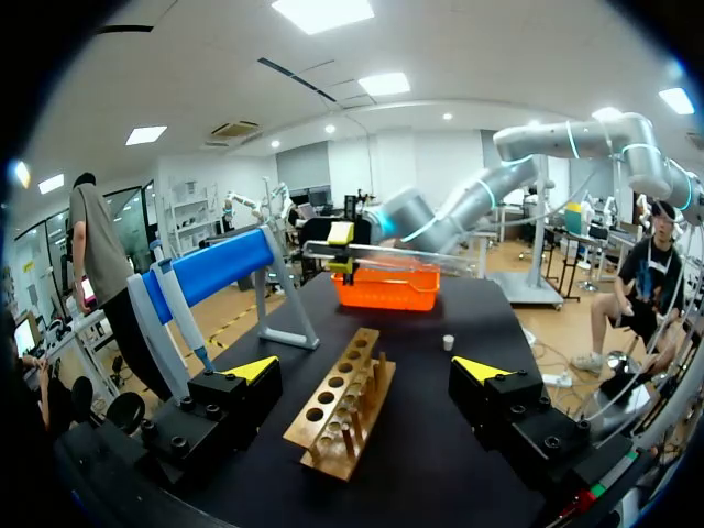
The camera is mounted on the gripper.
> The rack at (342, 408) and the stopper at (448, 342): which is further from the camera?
The farther one is the stopper.
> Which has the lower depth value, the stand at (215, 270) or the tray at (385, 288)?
Looks like the stand.
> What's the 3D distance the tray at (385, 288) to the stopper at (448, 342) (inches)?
That's roughly 8.9 in.
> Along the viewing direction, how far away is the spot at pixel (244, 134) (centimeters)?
Around 351.3 cm.
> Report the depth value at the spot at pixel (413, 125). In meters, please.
Approximately 4.218 m.
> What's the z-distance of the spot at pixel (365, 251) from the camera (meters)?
0.273 m.
